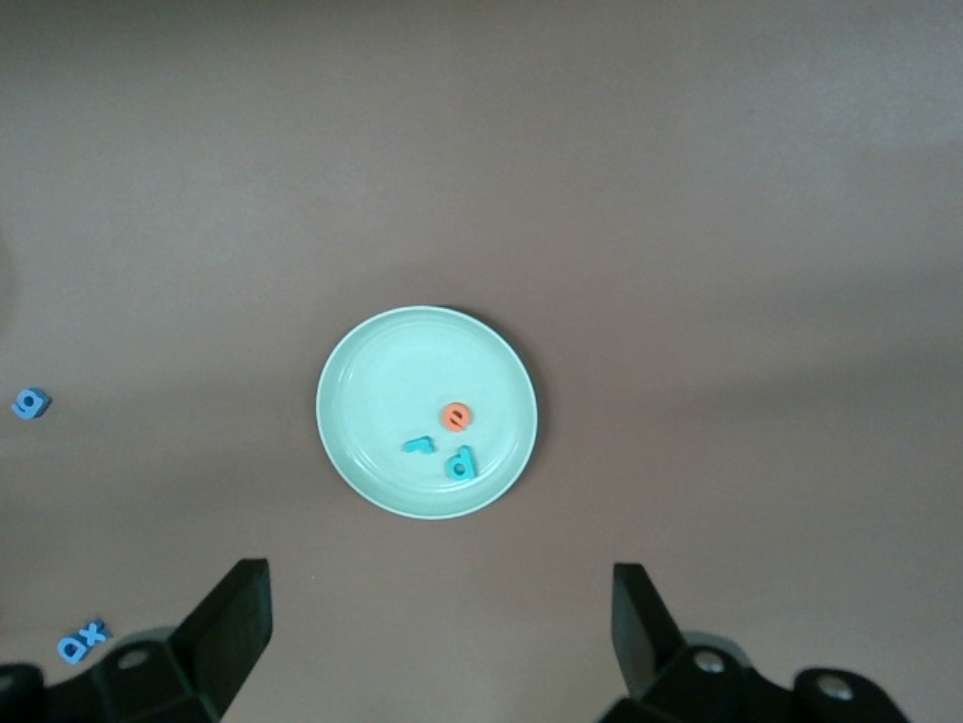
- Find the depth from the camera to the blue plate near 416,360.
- About 52.7 centimeters.
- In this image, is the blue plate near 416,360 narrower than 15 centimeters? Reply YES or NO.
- NO.
